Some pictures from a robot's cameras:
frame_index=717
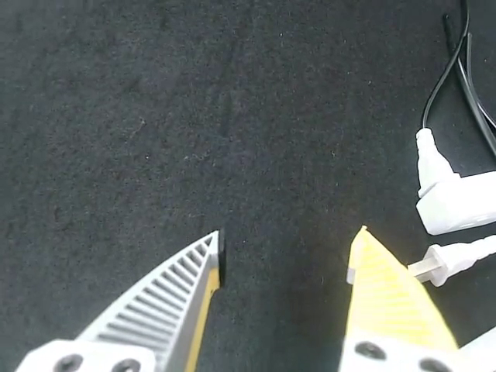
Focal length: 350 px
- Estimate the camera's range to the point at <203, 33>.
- Approx. 23.7 centimetres.
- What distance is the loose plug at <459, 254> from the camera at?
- Approx. 17.8 centimetres.
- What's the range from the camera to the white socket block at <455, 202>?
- Approx. 17.8 centimetres.
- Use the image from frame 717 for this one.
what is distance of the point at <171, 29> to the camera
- Approx. 23.7 centimetres.
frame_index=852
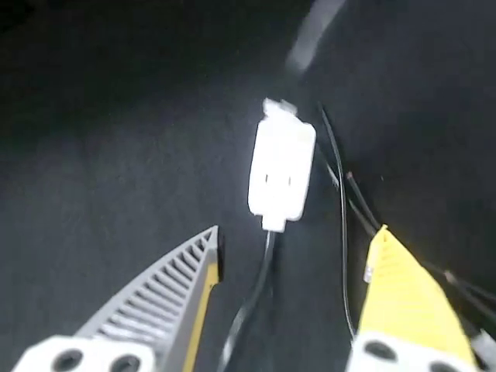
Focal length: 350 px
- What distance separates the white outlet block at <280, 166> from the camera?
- Approx. 16.4 centimetres.
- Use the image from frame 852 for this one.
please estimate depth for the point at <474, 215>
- Approx. 16.9 centimetres.
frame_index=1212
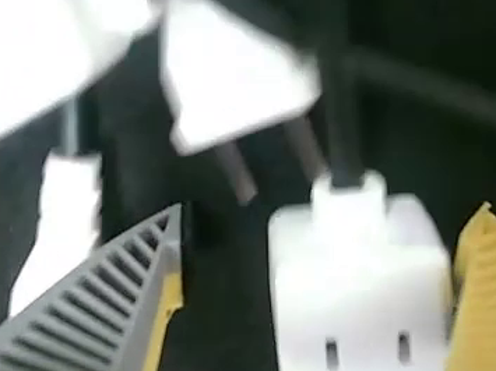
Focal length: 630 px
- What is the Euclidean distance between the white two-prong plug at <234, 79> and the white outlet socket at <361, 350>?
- Approx. 5.1 centimetres.
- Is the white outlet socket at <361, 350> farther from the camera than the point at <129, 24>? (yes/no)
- Yes.
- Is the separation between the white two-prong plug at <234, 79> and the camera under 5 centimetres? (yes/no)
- No.
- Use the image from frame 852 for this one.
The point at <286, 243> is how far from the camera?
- Approx. 18.2 centimetres.
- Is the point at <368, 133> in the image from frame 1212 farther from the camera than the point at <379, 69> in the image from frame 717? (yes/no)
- No.
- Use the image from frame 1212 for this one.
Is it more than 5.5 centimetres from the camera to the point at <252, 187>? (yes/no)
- Yes.
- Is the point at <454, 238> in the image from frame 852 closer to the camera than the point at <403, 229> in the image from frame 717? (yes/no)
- Yes.
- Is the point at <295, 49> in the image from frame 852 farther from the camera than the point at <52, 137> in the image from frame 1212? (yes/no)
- Yes.
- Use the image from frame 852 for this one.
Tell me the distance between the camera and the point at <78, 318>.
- Approx. 19.6 centimetres.
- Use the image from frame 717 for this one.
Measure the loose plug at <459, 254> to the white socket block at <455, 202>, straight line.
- Approx. 2.6 centimetres.
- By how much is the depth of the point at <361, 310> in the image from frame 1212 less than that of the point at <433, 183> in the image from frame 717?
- 8.1 centimetres.
